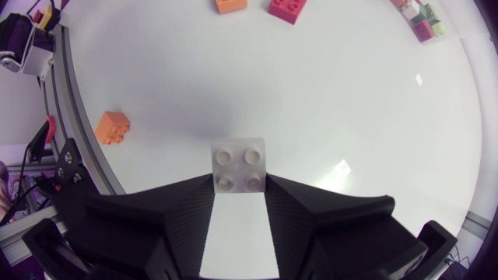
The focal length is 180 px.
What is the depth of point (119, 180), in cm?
17.7
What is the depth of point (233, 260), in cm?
17.3
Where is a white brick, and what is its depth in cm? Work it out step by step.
Location: (239, 165)
Endpoints: (212, 167), (265, 164)
Span in pixels = sqrt((265 - 212)**2 + (167 - 164)**2) = 53 px
Actual span ~ 2.9 cm
Depth = focal length * actual span / span in pixels = 180 * 2.9 / 53 = 9.8 cm
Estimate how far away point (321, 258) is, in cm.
3.2
